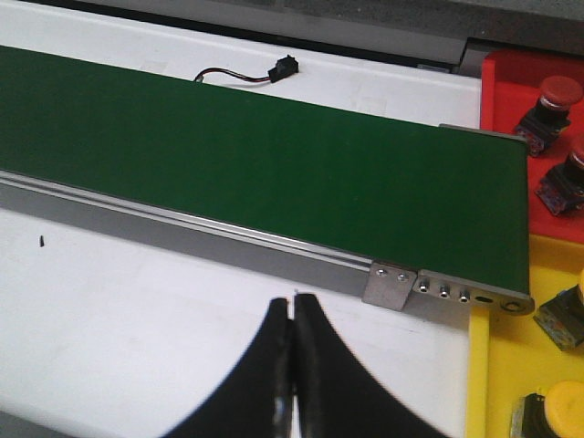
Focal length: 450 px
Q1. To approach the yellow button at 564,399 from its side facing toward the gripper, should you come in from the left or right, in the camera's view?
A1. Left

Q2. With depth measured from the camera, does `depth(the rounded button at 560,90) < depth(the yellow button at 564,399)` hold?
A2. No

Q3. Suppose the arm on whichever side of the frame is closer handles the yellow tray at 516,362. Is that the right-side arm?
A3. Yes

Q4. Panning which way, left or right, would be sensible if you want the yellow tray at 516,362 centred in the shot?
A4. Right

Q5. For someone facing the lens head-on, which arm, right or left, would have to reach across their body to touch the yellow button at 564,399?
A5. Right

